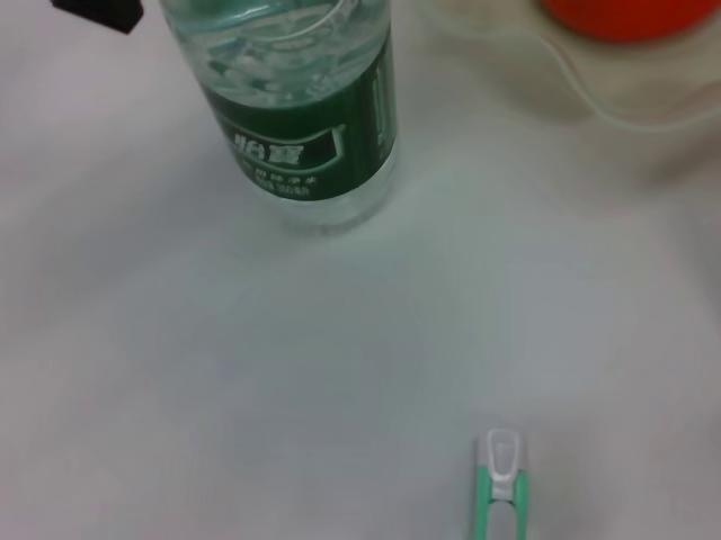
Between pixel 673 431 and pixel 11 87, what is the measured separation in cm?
29.7

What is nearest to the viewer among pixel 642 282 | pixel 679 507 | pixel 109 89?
pixel 679 507

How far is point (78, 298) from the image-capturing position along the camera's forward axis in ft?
0.848

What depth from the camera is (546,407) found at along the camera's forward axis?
0.229 m

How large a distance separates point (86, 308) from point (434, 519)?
14.7cm

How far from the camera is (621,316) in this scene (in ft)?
0.784

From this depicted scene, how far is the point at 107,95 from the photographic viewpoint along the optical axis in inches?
11.59

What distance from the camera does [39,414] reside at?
24.3 centimetres

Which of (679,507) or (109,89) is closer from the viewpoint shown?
(679,507)

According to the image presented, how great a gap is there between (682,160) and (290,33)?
16.7cm

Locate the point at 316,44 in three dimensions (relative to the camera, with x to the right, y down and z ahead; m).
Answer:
(-0.013, -0.057, 0.172)

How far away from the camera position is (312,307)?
0.819ft

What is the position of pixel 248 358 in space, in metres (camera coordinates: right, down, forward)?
(-0.043, 0.031, 0.244)

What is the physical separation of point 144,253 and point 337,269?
0.075m

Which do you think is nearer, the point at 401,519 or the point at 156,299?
the point at 401,519

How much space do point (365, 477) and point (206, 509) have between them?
5.3 centimetres

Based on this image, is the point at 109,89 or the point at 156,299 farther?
the point at 109,89

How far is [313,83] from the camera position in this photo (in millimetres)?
182

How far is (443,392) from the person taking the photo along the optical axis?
234mm

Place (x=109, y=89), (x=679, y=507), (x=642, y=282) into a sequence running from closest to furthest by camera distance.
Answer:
(x=679, y=507)
(x=642, y=282)
(x=109, y=89)

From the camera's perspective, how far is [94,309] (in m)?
0.256

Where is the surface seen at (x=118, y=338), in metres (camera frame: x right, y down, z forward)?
(-0.091, 0.024, 0.251)

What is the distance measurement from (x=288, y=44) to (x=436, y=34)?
14.0cm
